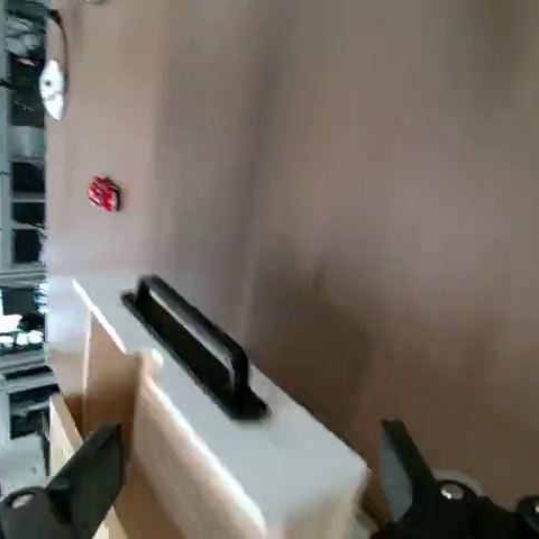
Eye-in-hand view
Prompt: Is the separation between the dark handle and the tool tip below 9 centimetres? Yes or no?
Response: No

